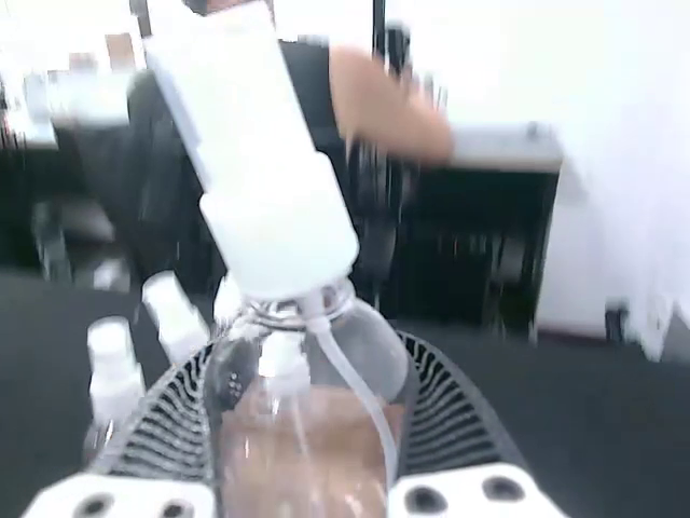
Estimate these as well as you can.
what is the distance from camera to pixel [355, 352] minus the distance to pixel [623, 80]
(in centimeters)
Roughly -141 centimetres.
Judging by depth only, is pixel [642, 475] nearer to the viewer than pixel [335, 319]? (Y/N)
N.
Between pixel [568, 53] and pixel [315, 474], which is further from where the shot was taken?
Pixel [568, 53] lies farther out.
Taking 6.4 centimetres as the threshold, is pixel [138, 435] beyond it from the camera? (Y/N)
Y.
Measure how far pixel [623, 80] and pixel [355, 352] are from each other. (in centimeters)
It comes to 175 centimetres.
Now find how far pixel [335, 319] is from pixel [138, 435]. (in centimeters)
Close to 4 centimetres.
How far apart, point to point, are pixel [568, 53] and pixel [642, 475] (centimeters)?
My estimate is 162 centimetres.
